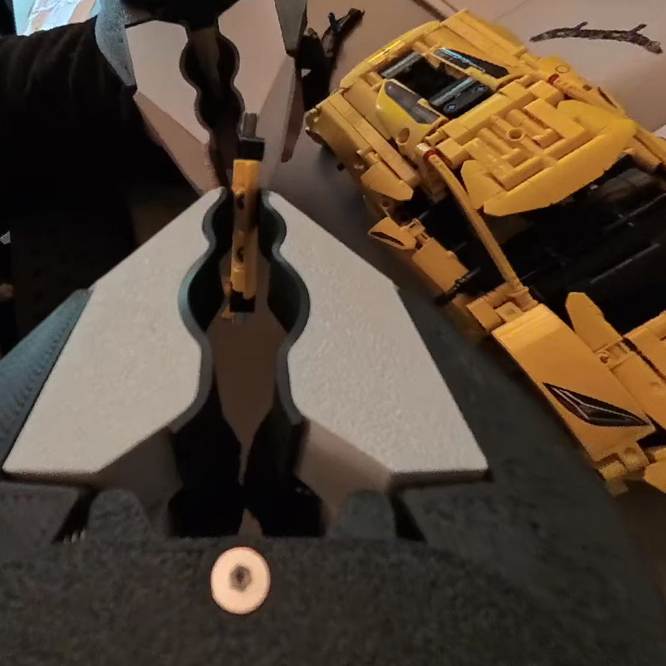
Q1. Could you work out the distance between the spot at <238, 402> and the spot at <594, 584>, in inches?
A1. Roughly 9.3 in in a straight line.

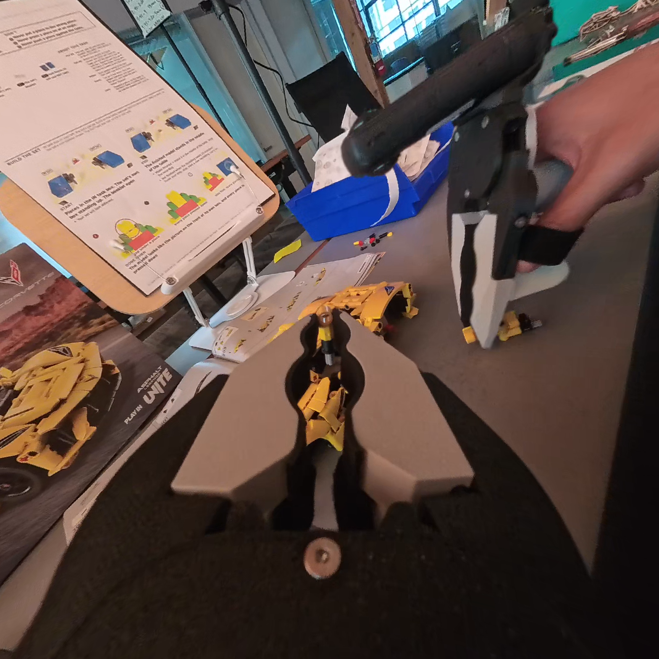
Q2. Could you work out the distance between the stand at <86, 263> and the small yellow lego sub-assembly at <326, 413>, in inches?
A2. Roughly 15.9 in in a straight line.

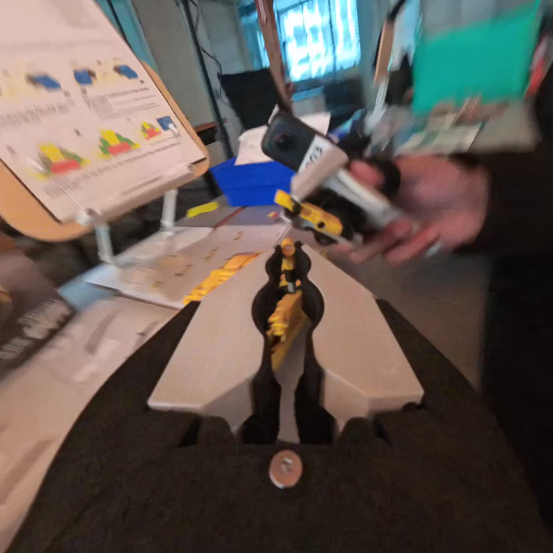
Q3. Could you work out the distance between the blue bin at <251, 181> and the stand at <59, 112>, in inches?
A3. Roughly 13.3 in in a straight line.

